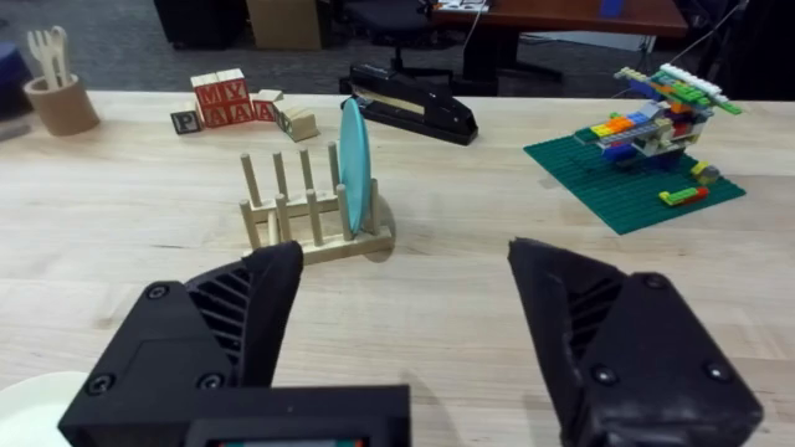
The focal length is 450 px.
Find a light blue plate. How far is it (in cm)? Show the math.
Position in the image: (354, 143)
Edge pixels: (354, 99), (354, 232)
Apparent span = 232 - 99 = 133 px
True span ≈ 10.7 cm
Depth = focal length * true span / apparent span = 450 * 10.7 / 133 = 36.2 cm
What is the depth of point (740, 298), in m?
0.360
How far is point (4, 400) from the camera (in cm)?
30.0
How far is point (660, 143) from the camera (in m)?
0.448
